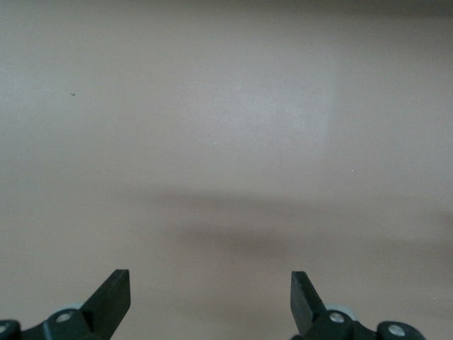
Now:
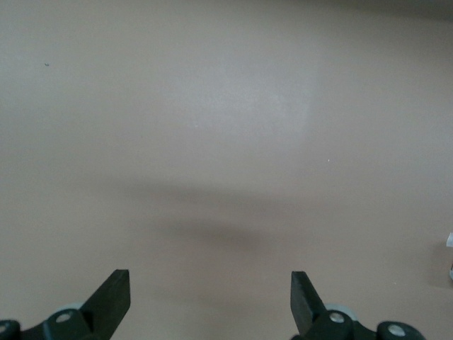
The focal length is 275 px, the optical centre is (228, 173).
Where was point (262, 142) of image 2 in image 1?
[282, 155]
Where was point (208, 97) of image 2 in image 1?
[225, 114]
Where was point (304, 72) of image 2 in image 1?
[321, 83]
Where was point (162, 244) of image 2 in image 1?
[187, 261]
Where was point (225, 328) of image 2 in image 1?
out of view
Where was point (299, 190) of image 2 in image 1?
[323, 202]
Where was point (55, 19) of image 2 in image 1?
[79, 52]
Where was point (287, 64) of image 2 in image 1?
[303, 76]
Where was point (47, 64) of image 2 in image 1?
[73, 94]
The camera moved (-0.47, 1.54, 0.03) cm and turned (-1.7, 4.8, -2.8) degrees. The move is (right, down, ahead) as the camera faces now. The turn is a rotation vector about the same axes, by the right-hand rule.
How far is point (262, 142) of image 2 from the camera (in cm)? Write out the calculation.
Match in image 1: (282, 155)
Lens distortion: small
With the camera's turn undone = (282, 155) rotated by (1.7, -4.8, 2.8) degrees = (260, 149)
Parallax in y = 149 - 142 = 7 px, too small to triangulate
Estimated depth ≈ 55.2 cm
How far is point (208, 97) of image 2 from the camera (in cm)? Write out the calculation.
Match in image 1: (225, 114)
Lens distortion: small
With the camera's turn undone = (225, 114) rotated by (1.7, -4.8, 2.8) degrees = (205, 105)
Parallax in y = 105 - 97 = 8 px, too small to triangulate
Estimated depth ≈ 54.0 cm
